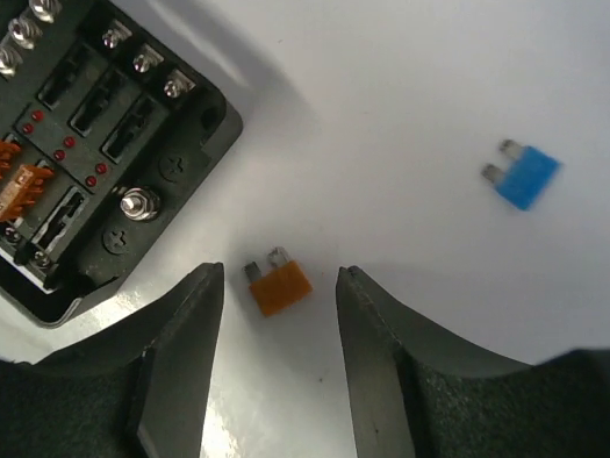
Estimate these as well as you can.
Q1. What depth would a depth sensor at the camera report for point (368, 141)? Write numbers in words.
A1. Fifteen centimetres.

Q2. Tell me the distance between the camera and point (284, 416). Write numbers in words.
A2. Sixteen centimetres.

Q3. What depth would a depth sensor at the camera report for point (424, 113)? Write numbers in words.
A3. Fifteen centimetres.

Q4. Please compute the straight-line distance between point (264, 19) and point (486, 215). Write numbers in words.
A4. Ten centimetres.

Q5. How far away does point (486, 215) sit from the point where this was shot? Write numbers in words.
A5. Fifteen centimetres.

Q6. Is point (514, 117) nearer than 10 centimetres to the camera or not? Answer yes or no.
A6. No.

Q7. What's the length of the vector from point (459, 8) to point (514, 117)? Write numbers in words.
A7. Four centimetres.

